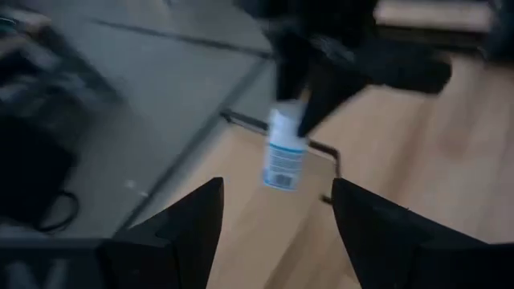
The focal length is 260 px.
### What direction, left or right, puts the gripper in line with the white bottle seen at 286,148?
I'd say right.

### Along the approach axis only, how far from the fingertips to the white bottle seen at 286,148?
Around 5.0 inches to go.

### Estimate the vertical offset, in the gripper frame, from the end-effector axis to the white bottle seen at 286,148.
Shift 1.1 inches down.

